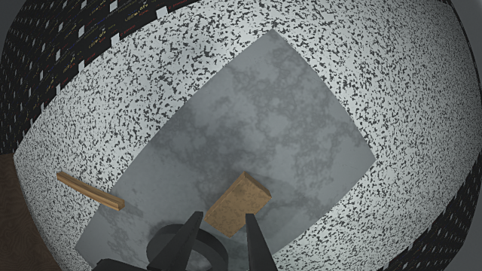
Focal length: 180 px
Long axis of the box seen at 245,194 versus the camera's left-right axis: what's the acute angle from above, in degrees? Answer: 50
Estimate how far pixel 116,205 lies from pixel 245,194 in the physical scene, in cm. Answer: 17.7
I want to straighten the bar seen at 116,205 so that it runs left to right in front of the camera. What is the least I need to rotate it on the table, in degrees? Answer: 9
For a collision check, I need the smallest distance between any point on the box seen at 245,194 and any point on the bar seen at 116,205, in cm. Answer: 12.3
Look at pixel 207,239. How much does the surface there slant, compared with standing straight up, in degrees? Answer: 1
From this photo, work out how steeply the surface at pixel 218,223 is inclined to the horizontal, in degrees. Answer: 0
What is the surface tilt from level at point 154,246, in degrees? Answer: 0
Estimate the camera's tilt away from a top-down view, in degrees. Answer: 4
